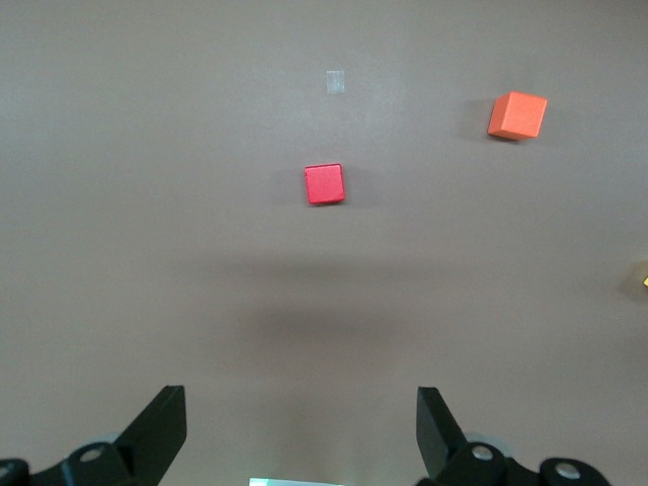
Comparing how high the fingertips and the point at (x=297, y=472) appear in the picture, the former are higher.
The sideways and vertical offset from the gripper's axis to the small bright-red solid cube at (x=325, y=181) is 0.007m to the right and 0.118m up.
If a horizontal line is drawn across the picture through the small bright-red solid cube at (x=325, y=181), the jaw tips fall below it.
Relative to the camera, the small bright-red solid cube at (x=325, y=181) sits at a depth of 0.528m.
